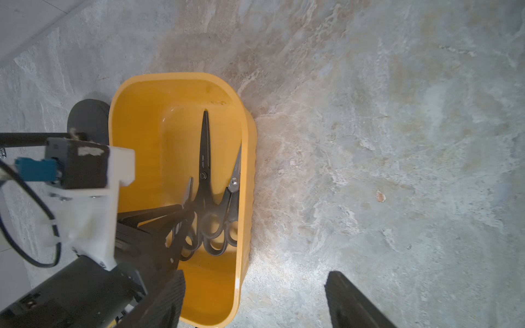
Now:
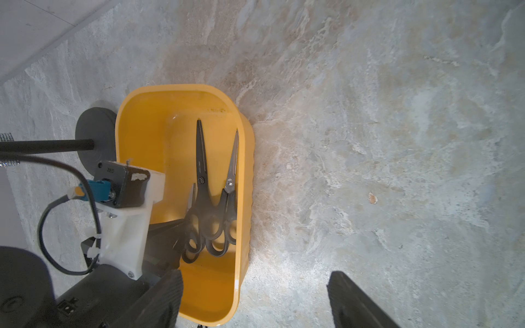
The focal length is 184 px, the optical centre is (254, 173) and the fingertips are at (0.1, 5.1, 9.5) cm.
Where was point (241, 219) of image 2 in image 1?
[242, 217]
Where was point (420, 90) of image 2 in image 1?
[433, 82]
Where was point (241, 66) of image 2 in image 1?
[243, 56]
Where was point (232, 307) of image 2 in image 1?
[233, 308]
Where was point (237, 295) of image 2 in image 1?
[238, 296]
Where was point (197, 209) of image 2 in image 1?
[197, 206]
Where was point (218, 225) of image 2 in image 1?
[218, 225]
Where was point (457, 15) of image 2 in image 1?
[475, 1]
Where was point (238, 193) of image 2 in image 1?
[240, 190]
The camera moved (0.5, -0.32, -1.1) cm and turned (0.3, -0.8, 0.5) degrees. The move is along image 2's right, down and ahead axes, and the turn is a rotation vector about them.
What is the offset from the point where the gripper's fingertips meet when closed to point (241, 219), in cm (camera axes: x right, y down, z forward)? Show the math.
Match in image 1: (242, 217)
Lens distortion: small
With the camera's turn undone = (242, 217) rotated by (-0.3, 0.8, -0.5) degrees = (245, 218)
Parallax in x = 245 - 241 = 4 px, too small to triangulate
Depth ~ 18.1 cm
Right of the camera ~ -1.3 cm
Down from the camera ~ 4.2 cm
Offset = (right, down, depth) - fingertips = (-1.3, 4.2, 18.1) - (0.1, 5.1, 9.5) = (-1.4, -0.9, 8.6) cm
Between the fingers? no
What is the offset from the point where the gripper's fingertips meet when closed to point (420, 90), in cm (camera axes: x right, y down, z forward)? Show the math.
Match in image 1: (433, 82)
Lens distortion: small
With the camera's turn undone = (433, 82) rotated by (-0.3, 0.8, -0.5) degrees = (437, 80)
Parallax in x = 437 - 420 = 17 px
Pixels from centre = 437 - 254 = 183 px
Depth = (focal length * move right - pixels from centre * move ahead) / parallax = (184 * 0.5 - 183 * (-1.1)) / 17 = (92 - (-201.3)) / 17 = 293.3 / 17 = 17.3 cm
Right of the camera ~ 15.6 cm
Down from the camera ~ -7.3 cm
Offset = (right, down, depth) - fingertips = (15.6, -7.3, 17.3) - (0.1, 5.1, 9.5) = (15.5, -12.4, 7.8) cm
Between the fingers? no
